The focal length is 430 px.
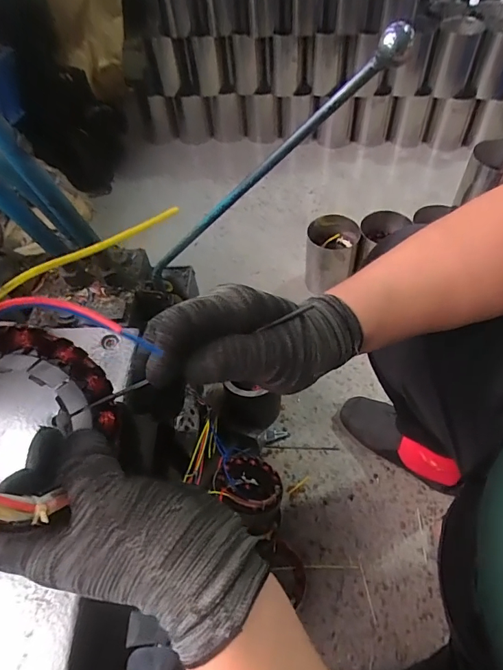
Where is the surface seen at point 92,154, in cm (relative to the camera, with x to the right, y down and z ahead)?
(-48.8, -55.0, 136.4)

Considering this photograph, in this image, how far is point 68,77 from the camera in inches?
51.91

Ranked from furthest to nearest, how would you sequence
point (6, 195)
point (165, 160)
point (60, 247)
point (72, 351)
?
1. point (165, 160)
2. point (60, 247)
3. point (6, 195)
4. point (72, 351)

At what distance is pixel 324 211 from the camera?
1.28m

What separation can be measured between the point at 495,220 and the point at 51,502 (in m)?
0.38

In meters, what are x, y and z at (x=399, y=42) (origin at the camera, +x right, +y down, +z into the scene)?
(0.115, -0.225, 0.346)

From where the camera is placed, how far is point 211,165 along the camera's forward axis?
1.42 metres

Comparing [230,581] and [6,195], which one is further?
[6,195]

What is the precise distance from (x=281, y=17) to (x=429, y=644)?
1450 millimetres

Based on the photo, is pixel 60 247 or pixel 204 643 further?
pixel 60 247

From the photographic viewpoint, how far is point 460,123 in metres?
1.36

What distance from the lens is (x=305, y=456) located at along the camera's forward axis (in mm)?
834

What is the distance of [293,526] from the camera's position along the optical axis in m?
0.75

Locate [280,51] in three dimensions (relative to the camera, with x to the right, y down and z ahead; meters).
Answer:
(0.083, -0.802, 1.271)

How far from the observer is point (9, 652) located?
31.4 cm

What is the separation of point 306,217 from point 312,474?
2.551 ft

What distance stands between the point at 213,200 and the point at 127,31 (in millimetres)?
953

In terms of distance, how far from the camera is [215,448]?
76.8 cm

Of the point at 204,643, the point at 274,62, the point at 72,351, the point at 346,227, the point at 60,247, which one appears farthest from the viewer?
the point at 274,62

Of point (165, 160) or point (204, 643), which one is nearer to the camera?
point (204, 643)

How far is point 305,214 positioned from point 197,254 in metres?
0.36

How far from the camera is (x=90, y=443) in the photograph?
0.804 feet

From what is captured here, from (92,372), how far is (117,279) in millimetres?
389
